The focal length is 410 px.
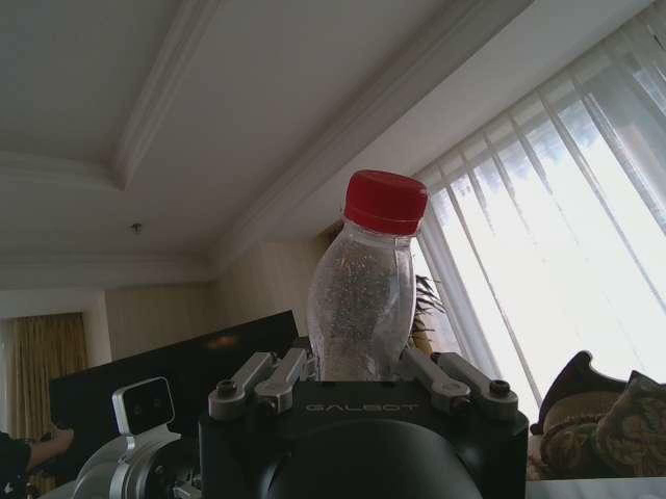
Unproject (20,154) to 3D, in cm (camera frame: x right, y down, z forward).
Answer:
(-153.6, -48.9, 201.3)

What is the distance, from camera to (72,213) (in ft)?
7.910

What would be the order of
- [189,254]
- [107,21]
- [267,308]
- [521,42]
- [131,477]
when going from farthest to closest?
[189,254] > [267,308] > [521,42] > [107,21] > [131,477]

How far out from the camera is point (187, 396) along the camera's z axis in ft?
8.152

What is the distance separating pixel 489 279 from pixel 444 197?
2.150ft

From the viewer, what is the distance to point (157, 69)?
176.3 cm

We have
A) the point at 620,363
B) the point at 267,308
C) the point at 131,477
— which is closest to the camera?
the point at 131,477

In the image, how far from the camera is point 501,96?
7.319 feet

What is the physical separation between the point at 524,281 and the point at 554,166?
0.694 metres

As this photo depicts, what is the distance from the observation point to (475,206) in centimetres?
271.1

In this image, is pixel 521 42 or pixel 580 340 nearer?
pixel 521 42

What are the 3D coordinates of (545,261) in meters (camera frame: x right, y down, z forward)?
(1.279, 0.055, 2.385)

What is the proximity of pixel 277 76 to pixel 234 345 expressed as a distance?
164.0cm

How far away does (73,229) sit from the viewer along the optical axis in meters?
2.563

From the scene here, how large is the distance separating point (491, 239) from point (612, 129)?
875 millimetres

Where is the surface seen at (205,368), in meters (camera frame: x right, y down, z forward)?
(-0.773, 0.734, 2.558)

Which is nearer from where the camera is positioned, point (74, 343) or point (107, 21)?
point (107, 21)

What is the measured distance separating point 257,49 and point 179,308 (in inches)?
91.55

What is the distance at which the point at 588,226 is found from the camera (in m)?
2.222

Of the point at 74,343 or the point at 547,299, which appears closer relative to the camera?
the point at 547,299

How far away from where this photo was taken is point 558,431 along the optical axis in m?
1.557

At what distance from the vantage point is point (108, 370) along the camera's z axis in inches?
99.28

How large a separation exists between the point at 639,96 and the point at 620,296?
103.3cm
